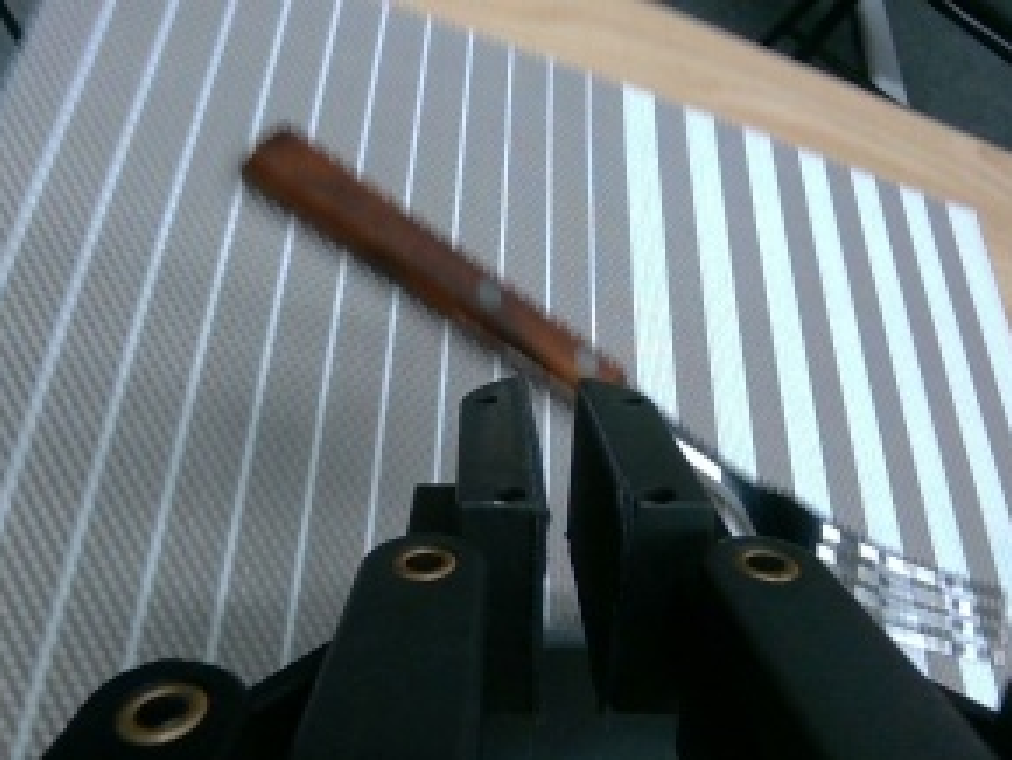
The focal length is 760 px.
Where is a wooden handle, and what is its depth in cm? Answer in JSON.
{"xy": [292, 169], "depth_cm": 14.9}
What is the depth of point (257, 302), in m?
0.162
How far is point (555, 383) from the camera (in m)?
0.174
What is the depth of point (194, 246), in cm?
16.1
